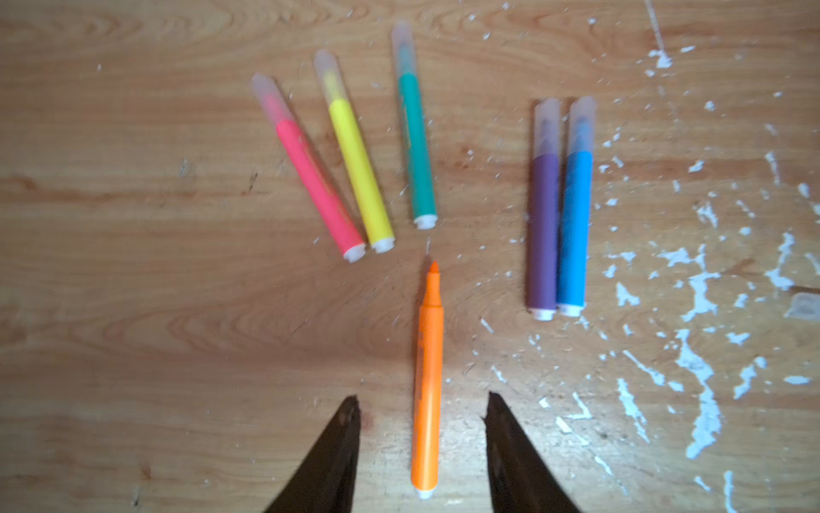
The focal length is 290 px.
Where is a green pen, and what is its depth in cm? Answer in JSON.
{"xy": [417, 151], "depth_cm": 18.7}
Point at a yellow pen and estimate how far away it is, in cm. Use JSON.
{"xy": [359, 169], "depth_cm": 18.6}
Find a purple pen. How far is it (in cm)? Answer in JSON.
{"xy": [543, 222], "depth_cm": 18.2}
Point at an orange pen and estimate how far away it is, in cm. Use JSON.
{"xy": [428, 377], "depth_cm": 17.0}
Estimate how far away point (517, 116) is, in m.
0.204
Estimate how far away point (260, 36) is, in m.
0.213
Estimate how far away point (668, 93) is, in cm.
20.7
